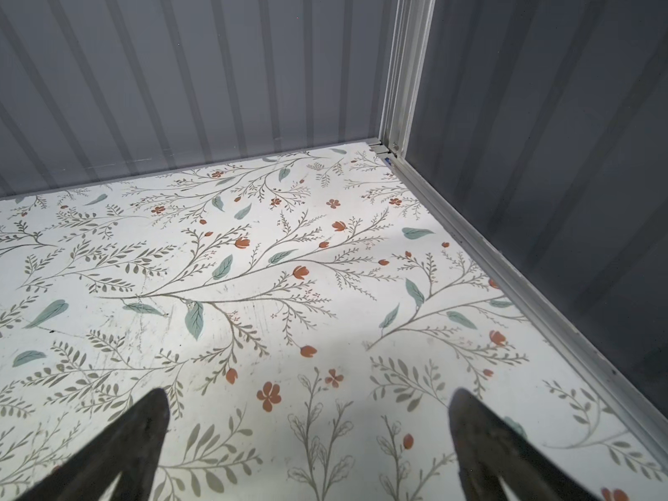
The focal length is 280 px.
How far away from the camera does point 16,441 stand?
16.2 cm

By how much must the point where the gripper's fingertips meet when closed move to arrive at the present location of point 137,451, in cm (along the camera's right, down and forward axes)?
(-4.5, 0.4, -2.0)

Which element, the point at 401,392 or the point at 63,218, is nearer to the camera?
the point at 401,392

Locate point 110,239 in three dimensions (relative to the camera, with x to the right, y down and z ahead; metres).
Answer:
(-0.245, -0.011, 0.286)

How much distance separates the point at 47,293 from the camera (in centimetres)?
23.6

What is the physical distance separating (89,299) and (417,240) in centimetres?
31.5

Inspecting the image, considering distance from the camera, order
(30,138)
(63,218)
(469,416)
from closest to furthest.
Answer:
(469,416), (63,218), (30,138)

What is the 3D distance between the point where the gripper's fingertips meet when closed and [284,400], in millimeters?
107

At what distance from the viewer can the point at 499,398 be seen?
197mm

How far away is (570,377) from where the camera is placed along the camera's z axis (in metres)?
0.209

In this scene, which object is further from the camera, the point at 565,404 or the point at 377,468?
the point at 565,404

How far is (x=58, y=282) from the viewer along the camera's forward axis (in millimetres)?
245

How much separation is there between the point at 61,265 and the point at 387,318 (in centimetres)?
32.0

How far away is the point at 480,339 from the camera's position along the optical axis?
0.225 metres

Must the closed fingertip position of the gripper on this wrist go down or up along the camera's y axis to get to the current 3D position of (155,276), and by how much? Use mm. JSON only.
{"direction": "up", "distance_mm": 25}

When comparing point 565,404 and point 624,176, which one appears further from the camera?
point 624,176

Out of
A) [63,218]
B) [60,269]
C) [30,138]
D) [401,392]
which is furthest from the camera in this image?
[30,138]

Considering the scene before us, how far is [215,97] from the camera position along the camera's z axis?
1.254ft

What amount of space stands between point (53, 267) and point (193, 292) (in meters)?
0.154

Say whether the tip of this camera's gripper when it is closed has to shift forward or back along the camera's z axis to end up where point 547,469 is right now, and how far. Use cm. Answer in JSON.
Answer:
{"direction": "back", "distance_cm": 2.9}

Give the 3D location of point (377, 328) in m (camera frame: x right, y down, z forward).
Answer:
(0.033, 0.058, 0.228)

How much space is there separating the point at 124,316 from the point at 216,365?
0.323 feet

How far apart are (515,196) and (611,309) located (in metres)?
0.123

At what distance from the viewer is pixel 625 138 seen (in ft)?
0.740

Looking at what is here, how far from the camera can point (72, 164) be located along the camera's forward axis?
37.1 cm

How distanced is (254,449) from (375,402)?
81mm

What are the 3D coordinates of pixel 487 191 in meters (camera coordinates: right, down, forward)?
(0.181, -0.067, 0.352)
